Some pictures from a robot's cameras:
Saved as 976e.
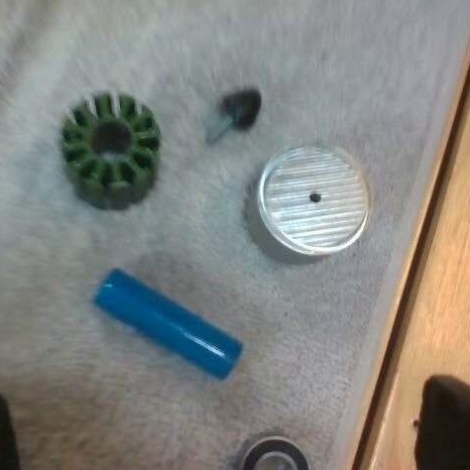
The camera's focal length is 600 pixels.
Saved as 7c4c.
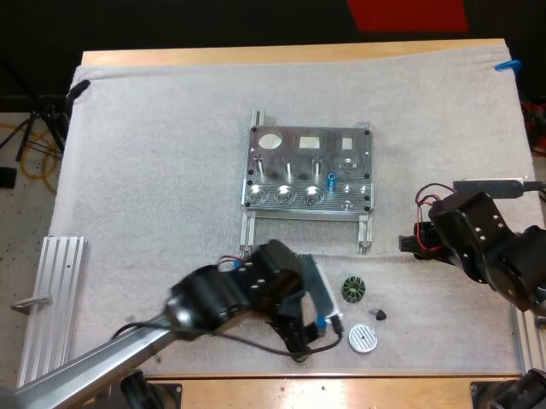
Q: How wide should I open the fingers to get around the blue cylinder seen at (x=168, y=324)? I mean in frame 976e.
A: 17 millimeters.
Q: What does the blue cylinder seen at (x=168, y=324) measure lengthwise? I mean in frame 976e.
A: 61 millimeters.
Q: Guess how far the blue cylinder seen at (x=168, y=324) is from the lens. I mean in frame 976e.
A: 235 millimeters.
